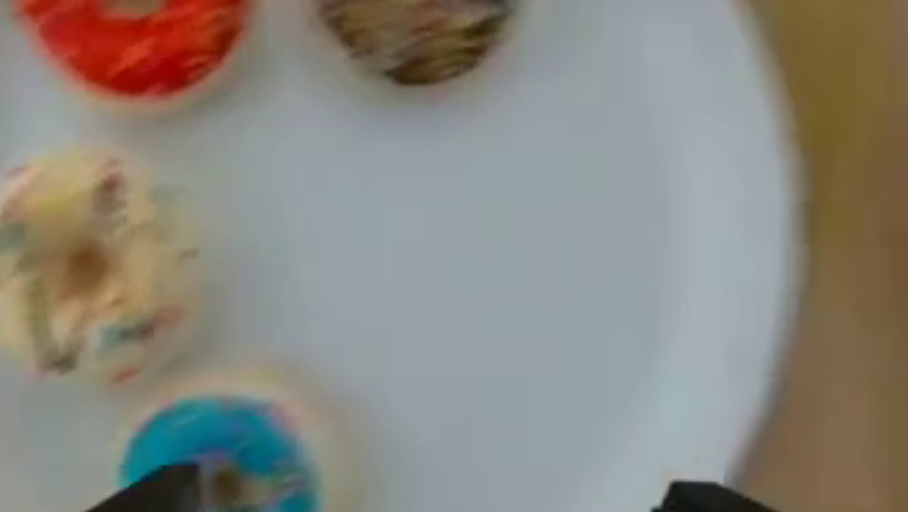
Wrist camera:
- In a copy of this image mirrored left-to-right, is the cream sprinkled donut at [81, 262] to the right or left of the mini blue donut at [227, 483]?
- Right
- If the arm must stay on the far side of the cream sprinkled donut at [81, 262] from the mini blue donut at [227, 483], which side of the cream sprinkled donut at [81, 262] should it be on, right or left?
- Left
- To turn away from the white plate at [678, 177], should the wrist camera pan right or left?
- Left
- Measured horizontally, which side edge of the photo is a longer distance from the white plate at [678, 177]: left or right?
- Left
